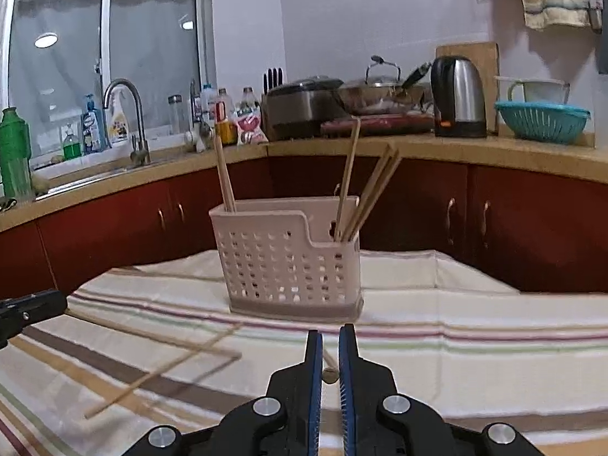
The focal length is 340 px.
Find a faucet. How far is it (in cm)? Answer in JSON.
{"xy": [140, 157], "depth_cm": 116.6}
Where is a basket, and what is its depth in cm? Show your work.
Location: (285, 269)
Edge pixels: (283, 199), (288, 318)
Apparent size = sqrt((288 - 283)^2 + (318 - 199)^2) = 119 px
True size: about 15.6 cm
Depth = focal length * true size / apparent size = 340 * 15.6 / 119 = 44.6 cm
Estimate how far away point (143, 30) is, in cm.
126.2
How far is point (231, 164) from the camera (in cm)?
103.6
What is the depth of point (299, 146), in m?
0.99
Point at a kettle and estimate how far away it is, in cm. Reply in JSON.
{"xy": [459, 104], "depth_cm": 75.0}
